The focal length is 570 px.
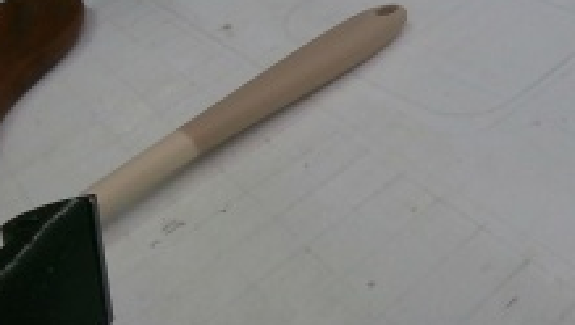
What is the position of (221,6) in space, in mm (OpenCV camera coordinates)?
(-39, -93, 349)

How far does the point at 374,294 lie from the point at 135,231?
100 millimetres

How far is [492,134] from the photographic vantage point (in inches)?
8.82

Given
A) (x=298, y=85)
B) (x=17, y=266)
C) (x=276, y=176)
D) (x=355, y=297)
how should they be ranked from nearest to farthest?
1. (x=17, y=266)
2. (x=355, y=297)
3. (x=276, y=176)
4. (x=298, y=85)

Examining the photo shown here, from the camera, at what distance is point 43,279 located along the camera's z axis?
0.237 ft

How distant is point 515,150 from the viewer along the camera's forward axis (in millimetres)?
216

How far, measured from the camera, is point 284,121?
257 mm

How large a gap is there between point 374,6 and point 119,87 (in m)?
0.143

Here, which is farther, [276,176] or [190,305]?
[276,176]

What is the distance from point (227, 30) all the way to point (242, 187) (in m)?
0.128

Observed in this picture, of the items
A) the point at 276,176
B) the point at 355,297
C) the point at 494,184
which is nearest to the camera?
the point at 355,297

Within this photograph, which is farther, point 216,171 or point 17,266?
point 216,171

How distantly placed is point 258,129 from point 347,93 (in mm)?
44

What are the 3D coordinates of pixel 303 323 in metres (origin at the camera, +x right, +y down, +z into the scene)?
(0.005, 0.052, 0.182)

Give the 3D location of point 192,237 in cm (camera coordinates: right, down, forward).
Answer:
(-3.6, 2.9, 21.9)

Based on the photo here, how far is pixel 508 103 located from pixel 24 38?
0.273 meters

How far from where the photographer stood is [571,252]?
0.586ft

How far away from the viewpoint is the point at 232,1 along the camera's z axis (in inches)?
13.86

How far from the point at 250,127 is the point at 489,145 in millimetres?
103

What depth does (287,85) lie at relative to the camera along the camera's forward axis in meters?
0.254

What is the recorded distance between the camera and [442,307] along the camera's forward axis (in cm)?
17.5

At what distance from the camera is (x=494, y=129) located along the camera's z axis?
0.741 ft
